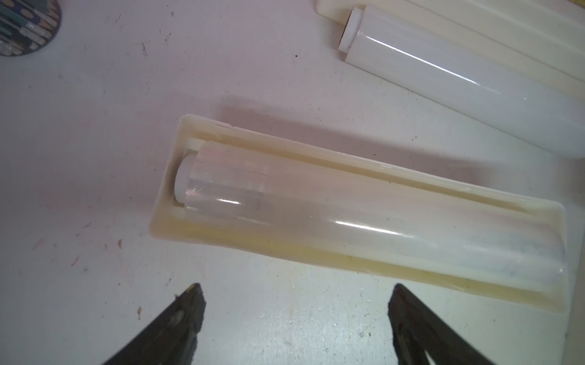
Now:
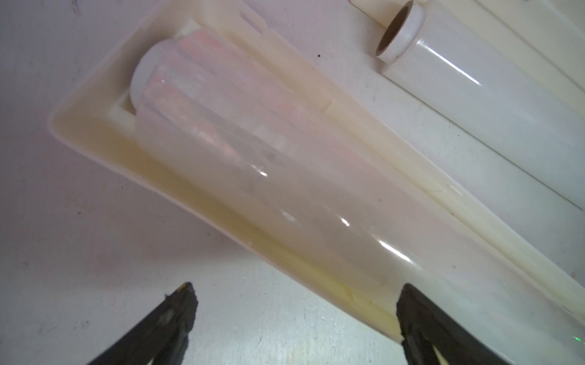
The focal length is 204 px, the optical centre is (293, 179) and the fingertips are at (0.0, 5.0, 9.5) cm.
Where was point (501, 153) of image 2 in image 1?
[456, 109]
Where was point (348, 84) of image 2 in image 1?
[320, 72]
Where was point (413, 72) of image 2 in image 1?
[365, 56]
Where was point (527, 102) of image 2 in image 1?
[456, 63]
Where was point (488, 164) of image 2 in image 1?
[447, 119]
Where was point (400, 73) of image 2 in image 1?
[357, 58]
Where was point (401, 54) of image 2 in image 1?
[351, 45]
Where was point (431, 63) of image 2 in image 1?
[373, 47]
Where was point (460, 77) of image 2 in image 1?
[397, 53]
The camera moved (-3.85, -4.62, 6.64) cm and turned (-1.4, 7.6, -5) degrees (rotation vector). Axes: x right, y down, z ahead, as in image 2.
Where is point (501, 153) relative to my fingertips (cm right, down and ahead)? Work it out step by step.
Same point in image 1: (456, 109)
Lens distortion: small
With the camera's turn undone = (456, 109) rotated by (1.4, -7.6, 5) degrees = (422, 122)
Disparity in x = 422 - 501 = -79 px
Pixels from centre = 422 - 293 = 129 px
Depth = (focal length · move right - pixels from centre · move ahead) / disparity = (204 · (-3.85) - 129 · 6.64) / (-79) = (-785.4 - 856.56) / (-79) = -1641.96 / (-79) = 20.8 cm
Right of the camera ≈ 21.2 cm
Down from the camera ≈ -2.5 cm
From the fingertips = (right, down, depth) - fingertips = (21.2, -2.5, 20.8) - (0.0, 5.0, 9.5) = (21.2, -7.5, 11.3) cm
Between the fingers? no
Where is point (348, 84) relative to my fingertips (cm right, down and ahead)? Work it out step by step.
Same point in image 1: (320, 72)
Lens distortion: small
With the camera's turn undone = (320, 72) rotated by (1.4, -7.6, 5) degrees = (302, 68)
Disparity in x = 302 - 348 = -46 px
Pixels from centre = 302 - 293 = 9 px
Depth = (focal length · move right - pixels from centre · move ahead) / disparity = (204 · (-3.85) - 9 · 6.64) / (-46) = (-785.4 - 59.76) / (-46) = -845.16 / (-46) = 18.4 cm
Right of the camera ≈ 5.0 cm
Down from the camera ≈ -8.0 cm
From the fingertips = (right, down, depth) - fingertips = (5.0, -8.0, 18.4) - (0.0, 5.0, 9.5) = (5.0, -13.0, 8.9) cm
Between the fingers? no
